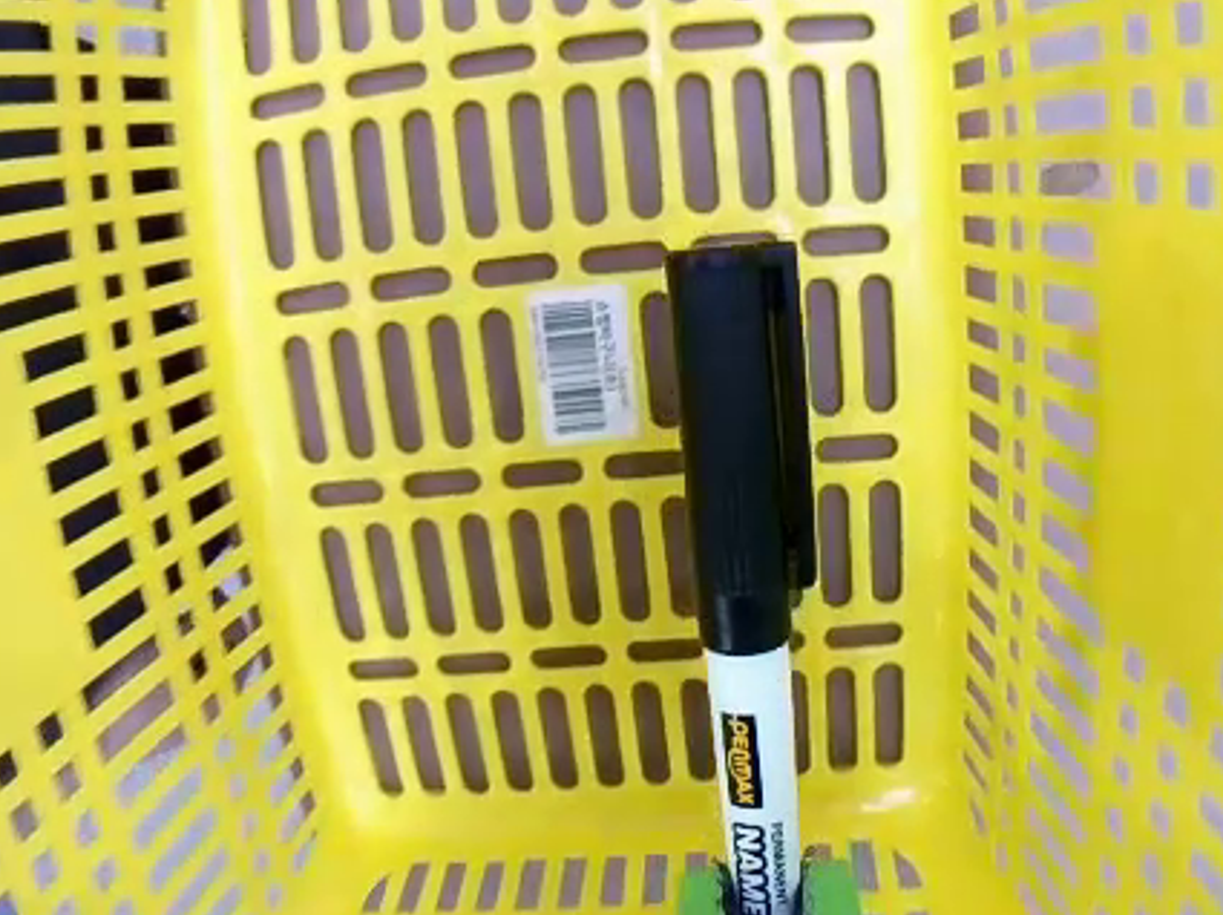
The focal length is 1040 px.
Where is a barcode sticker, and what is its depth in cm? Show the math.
Position in the image: (582, 326)
Endpoints: (577, 288), (593, 440)
Apparent span = √((593 − 577)² + (440 − 288)²) = 153 px
Actual span ≈ 3.9 cm
Distance from the camera = focal length × actual span ÷ apparent span = 1040 × 3.9 ÷ 153 = 26.5 cm
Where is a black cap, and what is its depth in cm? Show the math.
Position in the image: (738, 312)
Endpoints: (730, 249), (764, 650)
Apparent span = √((764 − 730)² + (650 − 249)²) = 402 px
Actual span ≈ 4.6 cm
Distance from the camera = focal length × actual span ÷ apparent span = 1040 × 4.6 ÷ 402 = 11.9 cm
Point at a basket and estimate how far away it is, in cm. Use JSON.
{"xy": [251, 761], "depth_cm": 26.4}
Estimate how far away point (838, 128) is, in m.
0.235
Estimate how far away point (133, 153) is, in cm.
20.8
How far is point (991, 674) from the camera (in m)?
0.258
